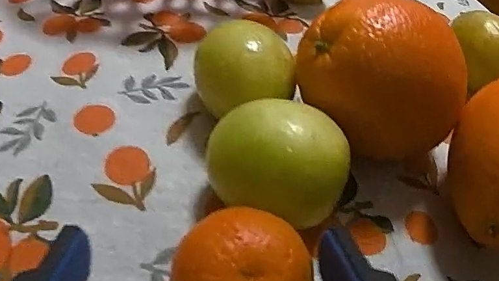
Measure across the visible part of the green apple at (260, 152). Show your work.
Real size ≈ 5.3 cm
Edges: (210, 136), (345, 181)
Size in the image = √((345 − 210)² + (181 − 136)²) = 142 px
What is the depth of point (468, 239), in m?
0.163
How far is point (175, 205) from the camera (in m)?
0.167
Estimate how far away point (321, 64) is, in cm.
15.4
